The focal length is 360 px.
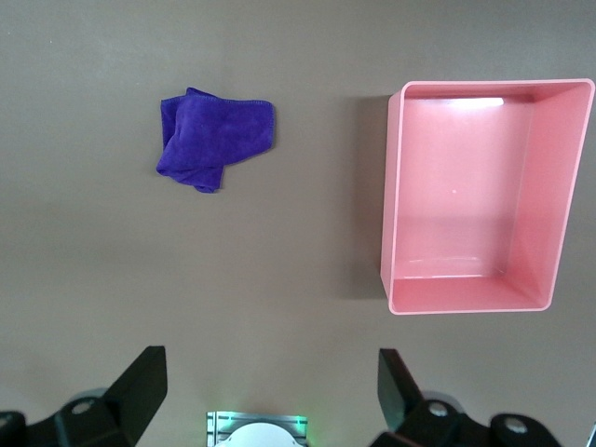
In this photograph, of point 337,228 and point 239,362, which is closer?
point 337,228

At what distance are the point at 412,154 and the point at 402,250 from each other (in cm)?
16.0

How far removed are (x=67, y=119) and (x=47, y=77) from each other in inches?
2.44

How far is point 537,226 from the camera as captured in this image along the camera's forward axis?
1.764 ft

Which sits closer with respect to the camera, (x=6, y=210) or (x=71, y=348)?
(x=6, y=210)

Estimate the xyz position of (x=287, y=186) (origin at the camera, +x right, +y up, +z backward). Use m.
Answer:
(-0.021, 0.061, -0.572)

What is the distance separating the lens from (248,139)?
54.0 centimetres

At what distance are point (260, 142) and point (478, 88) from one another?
0.312 metres

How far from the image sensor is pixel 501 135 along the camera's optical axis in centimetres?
54.9

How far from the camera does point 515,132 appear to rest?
0.548 m

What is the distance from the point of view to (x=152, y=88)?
52.9cm

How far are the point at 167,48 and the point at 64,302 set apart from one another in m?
0.462

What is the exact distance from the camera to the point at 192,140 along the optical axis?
0.508 meters

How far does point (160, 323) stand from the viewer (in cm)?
64.0

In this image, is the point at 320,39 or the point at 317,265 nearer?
the point at 320,39

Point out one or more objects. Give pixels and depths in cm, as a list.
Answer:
- cloth (212,136): 51.9 cm

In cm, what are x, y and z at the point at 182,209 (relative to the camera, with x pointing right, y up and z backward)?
(-19.1, 2.6, -58.2)

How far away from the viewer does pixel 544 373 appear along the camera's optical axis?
0.678m
